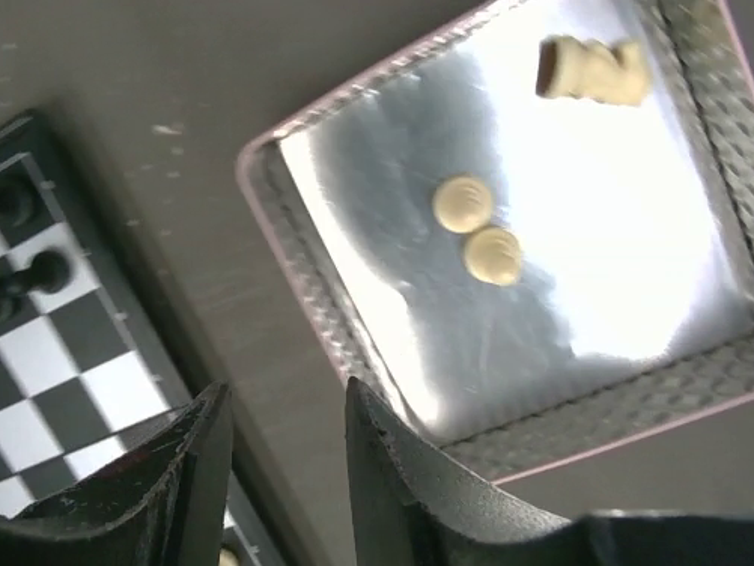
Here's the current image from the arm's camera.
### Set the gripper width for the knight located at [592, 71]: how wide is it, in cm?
Around 2.1 cm

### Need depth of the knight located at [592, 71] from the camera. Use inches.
Around 8.7 in

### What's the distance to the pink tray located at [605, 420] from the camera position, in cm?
Around 25.2 cm

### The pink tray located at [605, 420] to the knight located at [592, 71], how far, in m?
Around 0.143 m

